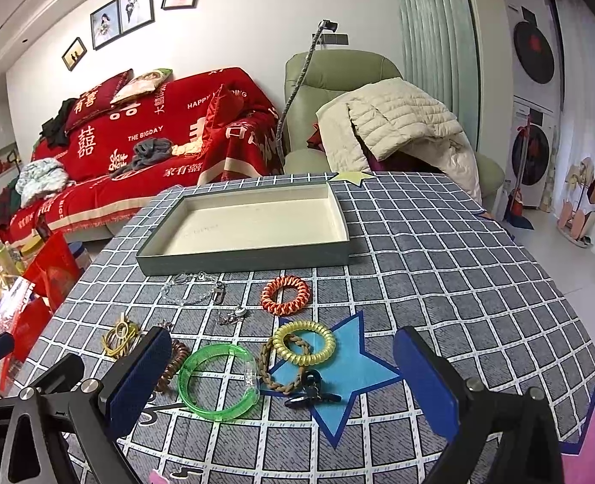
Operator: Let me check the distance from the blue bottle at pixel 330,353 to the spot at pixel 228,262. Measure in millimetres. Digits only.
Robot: not in view
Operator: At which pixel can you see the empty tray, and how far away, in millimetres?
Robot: 245,257, 316 mm
